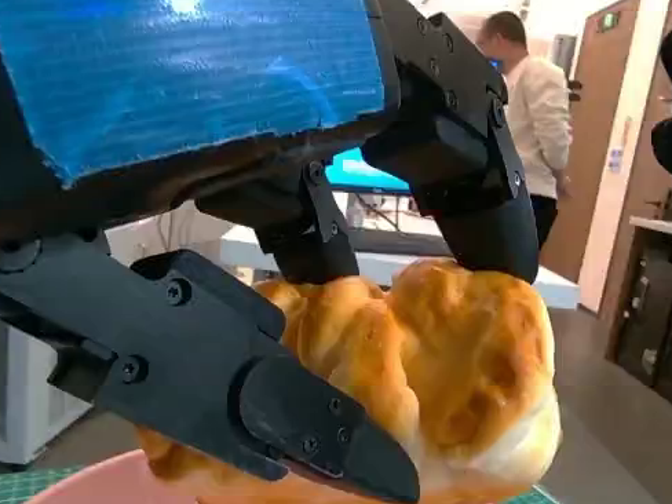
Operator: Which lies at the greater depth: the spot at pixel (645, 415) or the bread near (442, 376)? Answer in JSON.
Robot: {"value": "spot at pixel (645, 415)"}
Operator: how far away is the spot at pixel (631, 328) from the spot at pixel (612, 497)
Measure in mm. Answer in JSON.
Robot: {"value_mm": 1235}
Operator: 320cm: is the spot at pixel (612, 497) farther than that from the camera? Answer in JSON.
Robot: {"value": false}
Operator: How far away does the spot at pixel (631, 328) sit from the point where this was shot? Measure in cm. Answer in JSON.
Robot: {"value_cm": 258.0}
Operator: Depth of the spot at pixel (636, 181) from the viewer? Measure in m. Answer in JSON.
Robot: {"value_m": 2.906}
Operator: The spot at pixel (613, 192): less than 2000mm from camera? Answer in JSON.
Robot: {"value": false}
